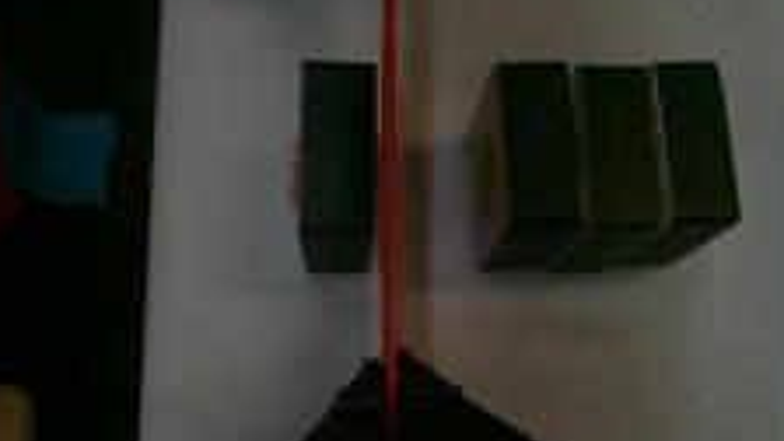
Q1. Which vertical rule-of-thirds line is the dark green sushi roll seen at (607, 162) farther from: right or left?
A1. Left

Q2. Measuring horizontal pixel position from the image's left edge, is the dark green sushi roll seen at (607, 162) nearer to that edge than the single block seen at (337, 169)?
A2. No

